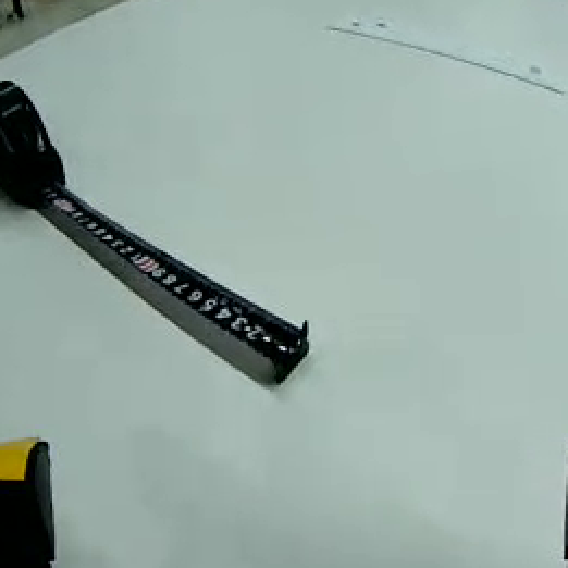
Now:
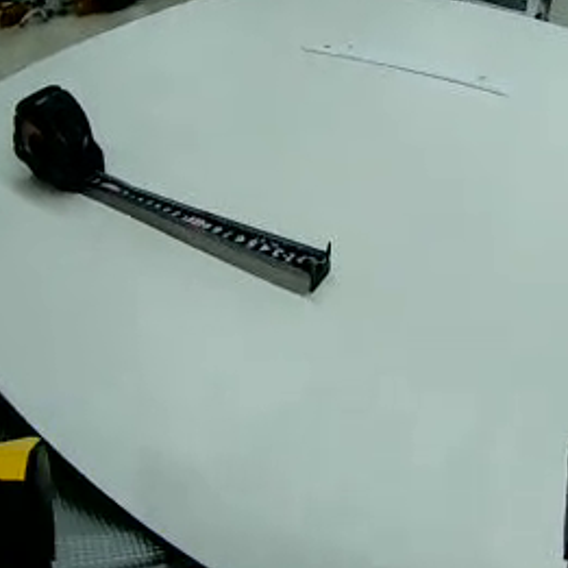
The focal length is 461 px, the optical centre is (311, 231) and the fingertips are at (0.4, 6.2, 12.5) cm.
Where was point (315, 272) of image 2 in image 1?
[284, 359]
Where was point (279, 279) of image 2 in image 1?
[238, 360]
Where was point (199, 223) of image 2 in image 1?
[150, 266]
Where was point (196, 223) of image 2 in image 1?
[148, 266]
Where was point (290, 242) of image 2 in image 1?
[257, 310]
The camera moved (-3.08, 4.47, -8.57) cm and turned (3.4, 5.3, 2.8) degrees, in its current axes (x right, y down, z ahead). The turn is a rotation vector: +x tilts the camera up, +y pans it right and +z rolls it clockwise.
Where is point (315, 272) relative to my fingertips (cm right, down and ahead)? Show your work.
Same point in image 1: (284, 359)
Lens distortion: small
With the camera's turn undone = (284, 359) rotated by (-3.4, -5.3, -2.8) degrees = (247, 393)
Disparity in y = 393 - 272 = 121 px
Pixels from centre = 393 - 231 = 162 px
Depth = (focal length · move down - pixels from centre · move ahead) / disparity = (461 · 4.47 - 162 · (-8.57)) / 121 = (2060.67 - (-1388.34)) / 121 = 3449.01 / 121 = 28.5 cm
Right of the camera = (x - centre x) · depth / focal length = (315 - 311) · 28.5 / 461 = 0.2 cm
Down from the camera = (y - centre y) · depth / focal length = (272 - 231) · 28.5 / 461 = 2.5 cm
Offset = (right, down, depth) - fingertips = (0.2, 2.5, 28.5) - (0.4, 6.2, 12.5) = (-0.2, -3.7, 16.0) cm
Between the fingers? no
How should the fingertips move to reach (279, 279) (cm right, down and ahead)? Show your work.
Same point in image 1: (238, 360)
Lens distortion: small
With the camera's turn undone = (238, 360) rotated by (-3.4, -5.3, -2.8) degrees = (199, 397)
Disparity in y = 397 - 279 = 118 px
Pixels from centre = 397 - 231 = 166 px
Depth = (focal length · move down - pixels from centre · move ahead) / disparity = (461 · 4.47 - 166 · (-8.57)) / 118 = (2060.67 - (-1422.62)) / 118 = 3483.29 / 118 = 29.5 cm
Right of the camera = (x - centre x) · depth / focal length = (279 - 311) · 29.5 / 461 = -2.0 cm
Down from the camera = (y - centre y) · depth / focal length = (279 - 231) · 29.5 / 461 = 3.1 cm
Offset = (right, down, depth) - fingertips = (-2.0, 3.1, 29.5) - (0.4, 6.2, 12.5) = (-2.4, -3.1, 17.0) cm
Between the fingers? no
